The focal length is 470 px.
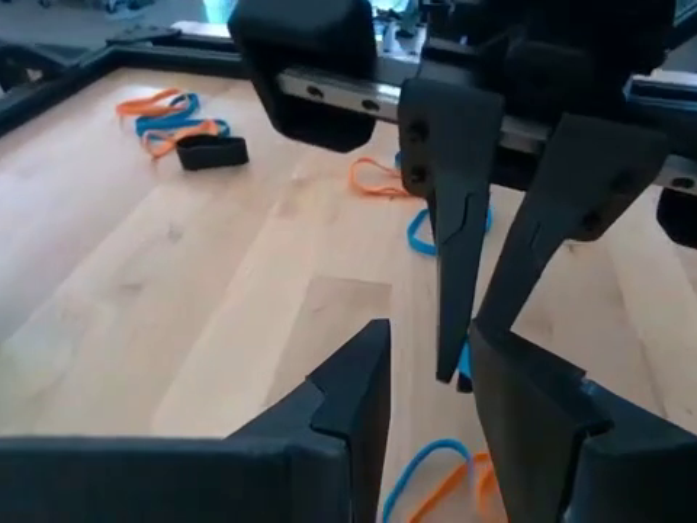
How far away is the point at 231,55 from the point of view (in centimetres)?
53.5

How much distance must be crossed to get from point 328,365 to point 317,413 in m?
0.02

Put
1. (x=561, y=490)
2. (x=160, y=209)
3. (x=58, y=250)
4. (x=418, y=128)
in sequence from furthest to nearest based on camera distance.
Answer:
(x=160, y=209) → (x=58, y=250) → (x=418, y=128) → (x=561, y=490)

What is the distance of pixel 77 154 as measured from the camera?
39.7 cm

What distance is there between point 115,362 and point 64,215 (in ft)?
0.48

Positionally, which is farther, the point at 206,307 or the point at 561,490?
the point at 206,307

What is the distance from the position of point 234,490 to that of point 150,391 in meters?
0.21

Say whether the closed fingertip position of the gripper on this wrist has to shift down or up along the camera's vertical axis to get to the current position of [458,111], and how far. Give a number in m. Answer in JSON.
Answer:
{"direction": "up", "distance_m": 0.060}

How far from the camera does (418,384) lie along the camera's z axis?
0.23 meters

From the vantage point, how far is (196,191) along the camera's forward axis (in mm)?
358

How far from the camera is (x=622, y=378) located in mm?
229

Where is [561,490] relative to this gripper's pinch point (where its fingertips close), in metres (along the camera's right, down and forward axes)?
(0.009, 0.011, -0.048)

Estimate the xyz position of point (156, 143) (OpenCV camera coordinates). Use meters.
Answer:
(-0.162, -0.100, 0.413)

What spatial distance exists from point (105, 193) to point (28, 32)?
138.00 inches

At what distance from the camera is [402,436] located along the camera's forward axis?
0.21 metres

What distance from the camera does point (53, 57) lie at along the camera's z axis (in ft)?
1.59

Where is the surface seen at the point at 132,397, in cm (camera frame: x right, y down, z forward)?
(-10.0, 6.3, 22.7)

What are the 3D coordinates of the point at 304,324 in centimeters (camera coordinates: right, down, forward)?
(-2.4, 3.4, 26.0)

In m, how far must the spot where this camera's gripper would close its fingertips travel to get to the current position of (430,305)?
0.16

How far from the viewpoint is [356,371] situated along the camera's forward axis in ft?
0.25

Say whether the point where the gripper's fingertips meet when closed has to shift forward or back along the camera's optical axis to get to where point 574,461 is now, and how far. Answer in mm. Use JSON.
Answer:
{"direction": "back", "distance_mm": 51}

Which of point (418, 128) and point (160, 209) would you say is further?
point (160, 209)

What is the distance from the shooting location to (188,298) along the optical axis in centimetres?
27.5

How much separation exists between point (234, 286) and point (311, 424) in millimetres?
230

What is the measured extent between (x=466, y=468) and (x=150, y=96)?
1.503 ft

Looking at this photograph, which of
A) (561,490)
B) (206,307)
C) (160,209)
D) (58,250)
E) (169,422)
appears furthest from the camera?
(160,209)

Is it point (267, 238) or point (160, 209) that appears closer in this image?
point (267, 238)
